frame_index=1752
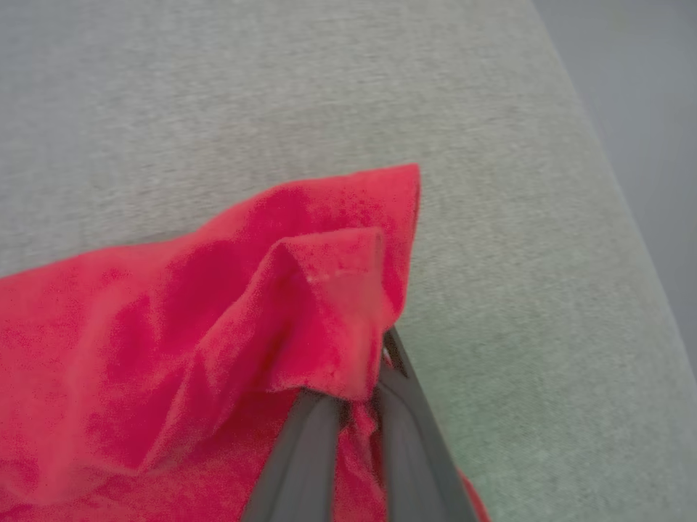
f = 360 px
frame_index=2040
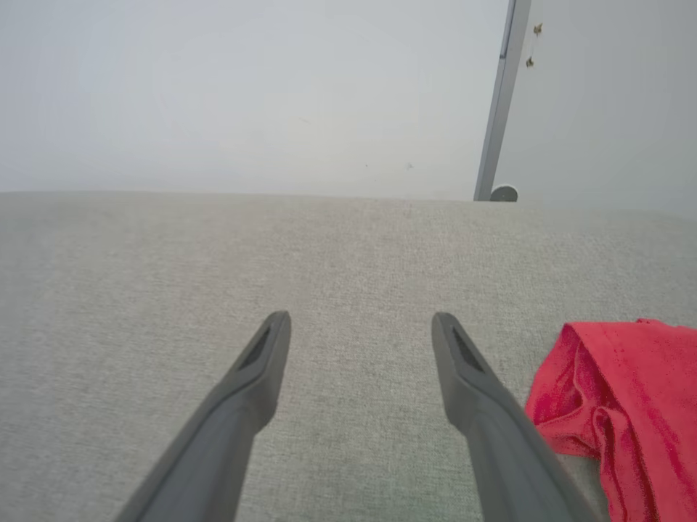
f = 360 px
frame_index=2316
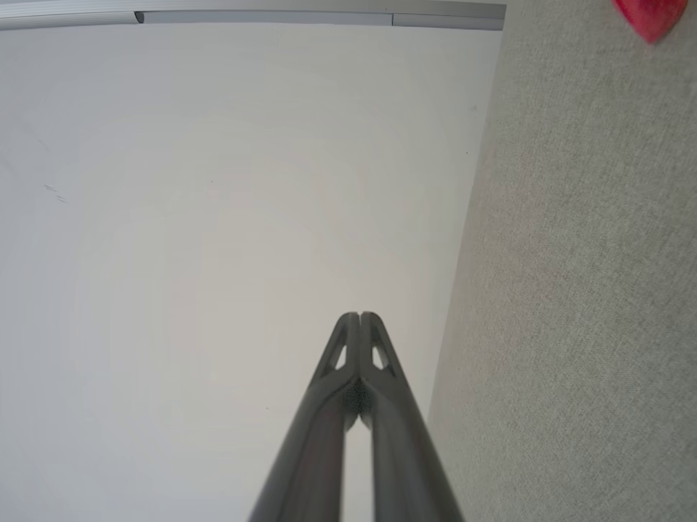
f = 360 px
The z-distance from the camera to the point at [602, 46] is 172 mm.
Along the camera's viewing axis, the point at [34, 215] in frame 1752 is 149 mm out.
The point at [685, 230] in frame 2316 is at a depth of 129 mm.
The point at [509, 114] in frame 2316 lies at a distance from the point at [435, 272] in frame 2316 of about 373 mm.
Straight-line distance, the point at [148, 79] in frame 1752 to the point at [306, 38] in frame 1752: 81 mm.
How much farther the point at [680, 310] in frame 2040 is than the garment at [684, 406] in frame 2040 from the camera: 85 mm.
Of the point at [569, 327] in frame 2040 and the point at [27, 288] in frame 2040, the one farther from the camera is the point at [27, 288] in frame 2040.
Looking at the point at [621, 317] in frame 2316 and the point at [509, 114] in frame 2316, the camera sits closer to the point at [621, 317] in frame 2316.
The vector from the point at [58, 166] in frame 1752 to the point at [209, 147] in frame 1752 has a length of 66 mm.
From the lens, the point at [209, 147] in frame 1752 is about 162 mm away.
